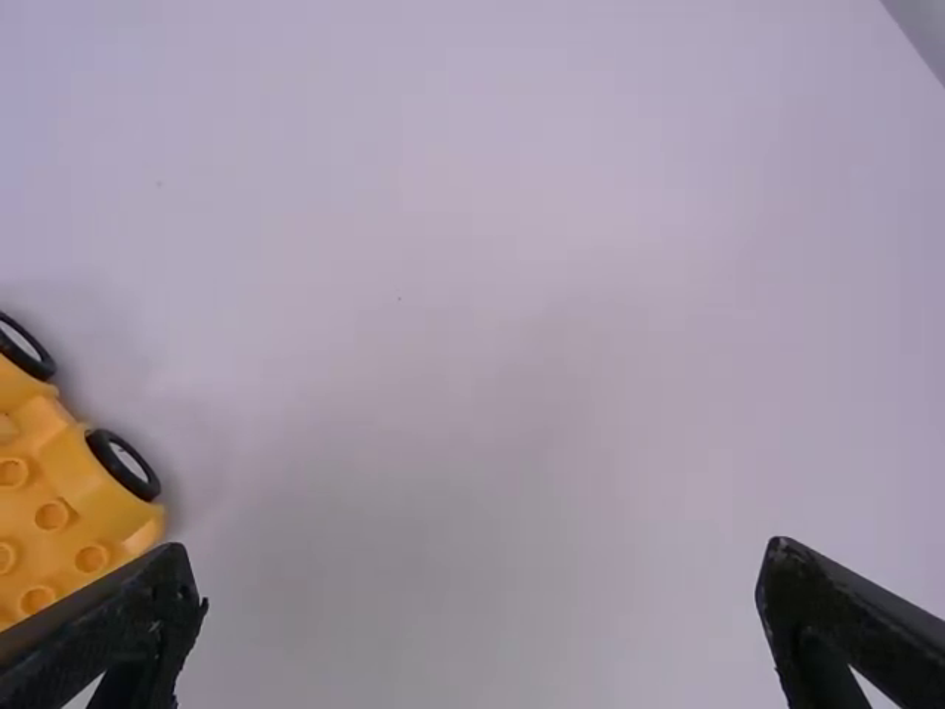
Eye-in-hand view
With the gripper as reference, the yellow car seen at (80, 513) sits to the left.
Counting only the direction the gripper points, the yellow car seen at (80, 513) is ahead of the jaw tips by 5.3 centimeters.
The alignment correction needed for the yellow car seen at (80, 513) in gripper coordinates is 10.9 centimeters to the left and 3.4 centimeters down.
